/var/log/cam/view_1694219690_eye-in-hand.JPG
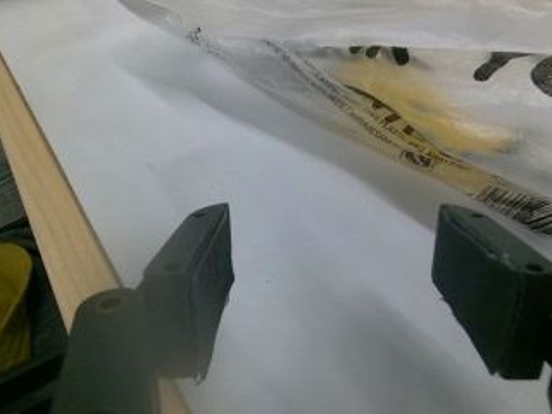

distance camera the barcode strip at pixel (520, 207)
approx. 14.1 cm

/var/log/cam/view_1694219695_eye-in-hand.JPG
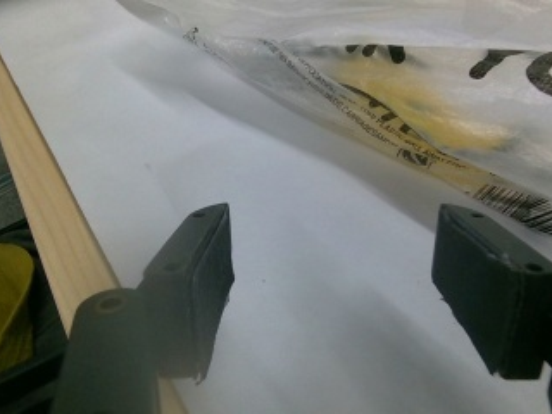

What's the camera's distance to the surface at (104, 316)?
approx. 6.3 cm

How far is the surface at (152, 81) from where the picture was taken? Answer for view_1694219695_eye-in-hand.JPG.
approx. 25.3 cm

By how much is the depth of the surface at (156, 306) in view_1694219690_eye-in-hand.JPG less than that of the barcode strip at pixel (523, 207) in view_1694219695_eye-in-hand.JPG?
7.0 cm

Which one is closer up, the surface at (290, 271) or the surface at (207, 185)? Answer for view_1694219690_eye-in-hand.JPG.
the surface at (290, 271)

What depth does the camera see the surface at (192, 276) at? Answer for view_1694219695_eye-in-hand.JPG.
approx. 7.0 cm

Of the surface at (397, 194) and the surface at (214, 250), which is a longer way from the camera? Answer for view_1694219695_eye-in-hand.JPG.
the surface at (397, 194)

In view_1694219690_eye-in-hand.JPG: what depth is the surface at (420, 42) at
approx. 14.6 cm

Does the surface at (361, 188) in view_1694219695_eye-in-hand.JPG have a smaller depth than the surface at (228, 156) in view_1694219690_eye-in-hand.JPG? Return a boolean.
true

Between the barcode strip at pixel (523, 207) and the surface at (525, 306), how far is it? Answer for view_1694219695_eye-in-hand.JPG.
approx. 9.0 cm

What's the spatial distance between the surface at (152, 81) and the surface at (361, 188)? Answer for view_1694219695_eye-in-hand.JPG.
approx. 16.5 cm

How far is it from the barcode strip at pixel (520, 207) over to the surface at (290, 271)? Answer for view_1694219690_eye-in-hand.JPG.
approx. 9.4 cm

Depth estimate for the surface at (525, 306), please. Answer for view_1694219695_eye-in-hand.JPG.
approx. 6.6 cm

